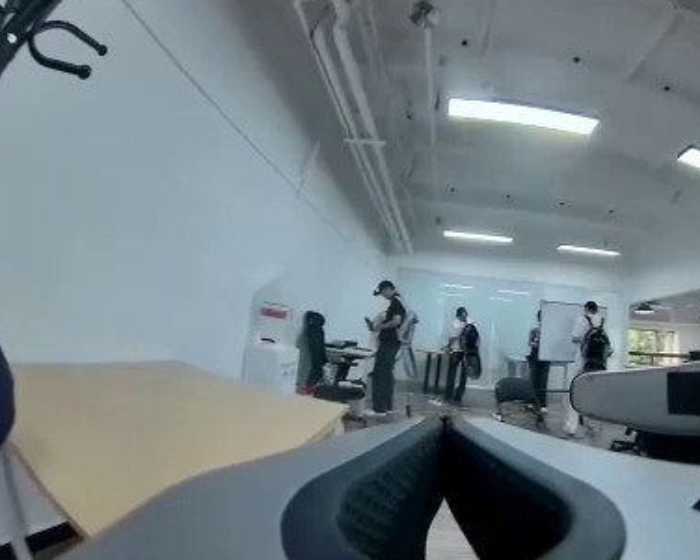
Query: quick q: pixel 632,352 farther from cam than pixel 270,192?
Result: Yes.
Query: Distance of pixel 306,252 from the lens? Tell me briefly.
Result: Estimated at 2.86 m.
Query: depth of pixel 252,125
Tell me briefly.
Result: Estimated at 1.92 m.
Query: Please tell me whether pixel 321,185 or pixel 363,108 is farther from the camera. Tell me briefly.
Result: Pixel 321,185 is farther.
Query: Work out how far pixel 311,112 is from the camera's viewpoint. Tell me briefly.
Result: Maybe 2.53 m.
